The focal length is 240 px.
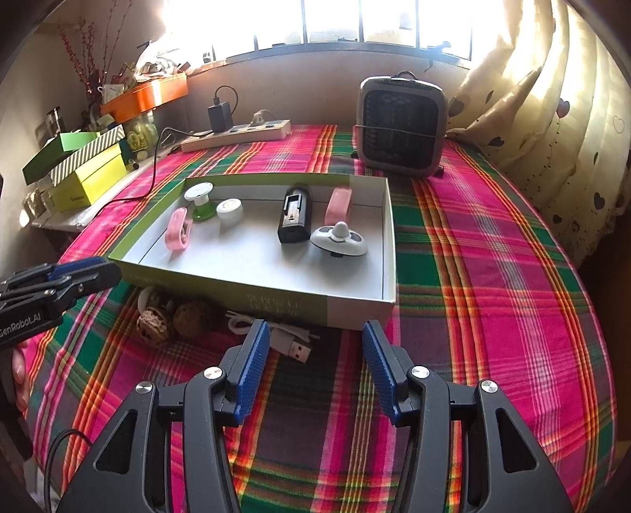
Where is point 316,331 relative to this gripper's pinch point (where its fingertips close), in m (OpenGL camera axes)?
(0.001, -0.007, -0.026)

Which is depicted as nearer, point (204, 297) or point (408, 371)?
point (408, 371)

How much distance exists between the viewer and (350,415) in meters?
0.12

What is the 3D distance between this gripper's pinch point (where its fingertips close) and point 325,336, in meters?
0.03

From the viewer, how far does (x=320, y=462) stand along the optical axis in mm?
98

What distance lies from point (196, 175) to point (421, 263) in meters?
0.36

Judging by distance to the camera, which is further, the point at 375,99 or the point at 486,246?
the point at 375,99

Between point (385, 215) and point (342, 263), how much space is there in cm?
6.4

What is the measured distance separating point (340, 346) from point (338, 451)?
6.6 centimetres

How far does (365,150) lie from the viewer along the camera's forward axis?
0.29m

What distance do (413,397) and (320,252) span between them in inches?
5.80

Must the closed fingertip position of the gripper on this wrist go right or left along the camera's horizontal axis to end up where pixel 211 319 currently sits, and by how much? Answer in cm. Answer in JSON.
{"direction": "left", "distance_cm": 7.1}

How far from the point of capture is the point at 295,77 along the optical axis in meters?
0.48

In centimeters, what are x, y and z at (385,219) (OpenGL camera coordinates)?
(6.4, 4.0, -20.8)

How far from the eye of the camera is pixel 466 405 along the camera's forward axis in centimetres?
6.1

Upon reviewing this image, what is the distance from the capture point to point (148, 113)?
43.5 centimetres

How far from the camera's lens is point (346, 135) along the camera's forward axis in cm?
43.9

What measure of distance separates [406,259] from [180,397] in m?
0.19

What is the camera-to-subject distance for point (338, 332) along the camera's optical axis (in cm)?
15.4

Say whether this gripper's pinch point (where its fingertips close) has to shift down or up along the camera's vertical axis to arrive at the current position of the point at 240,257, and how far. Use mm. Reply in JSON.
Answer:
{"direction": "up", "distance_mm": 43}

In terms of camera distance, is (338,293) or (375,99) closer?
(338,293)

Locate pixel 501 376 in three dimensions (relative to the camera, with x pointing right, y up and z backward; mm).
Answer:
(127, -76, -115)

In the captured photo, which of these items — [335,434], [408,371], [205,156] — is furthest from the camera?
[205,156]

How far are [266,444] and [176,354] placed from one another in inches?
3.50

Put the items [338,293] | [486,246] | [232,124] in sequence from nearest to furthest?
[338,293] < [486,246] < [232,124]

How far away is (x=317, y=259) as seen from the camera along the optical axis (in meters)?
0.20

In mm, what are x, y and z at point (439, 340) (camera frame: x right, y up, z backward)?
(85, -51, -142)
